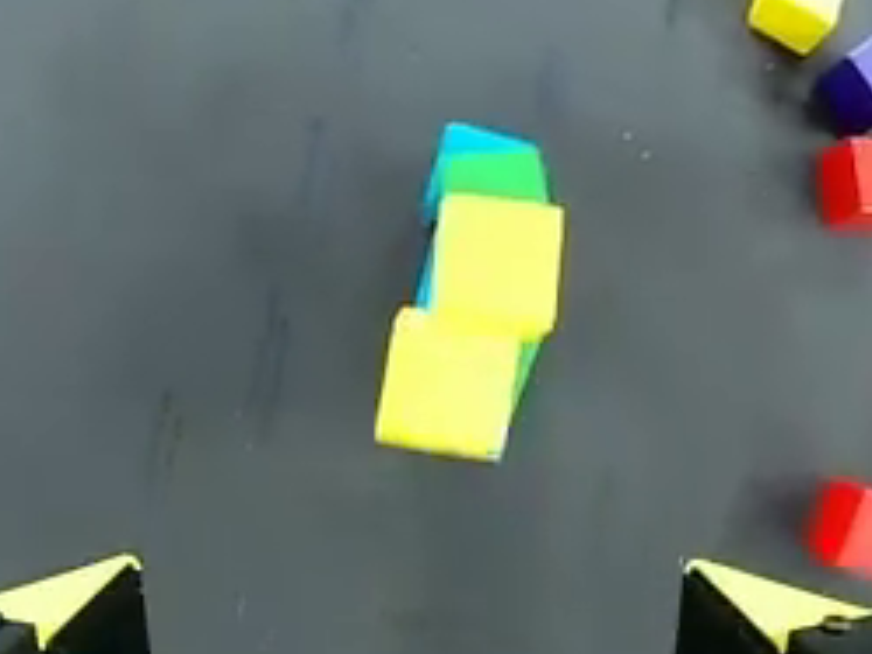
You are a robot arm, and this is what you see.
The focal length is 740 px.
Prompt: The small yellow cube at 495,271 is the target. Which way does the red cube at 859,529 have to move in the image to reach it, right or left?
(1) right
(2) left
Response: (2)

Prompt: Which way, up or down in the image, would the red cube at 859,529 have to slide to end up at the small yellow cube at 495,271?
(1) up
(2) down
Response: (1)

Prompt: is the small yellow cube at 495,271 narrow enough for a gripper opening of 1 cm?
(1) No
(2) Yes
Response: (1)

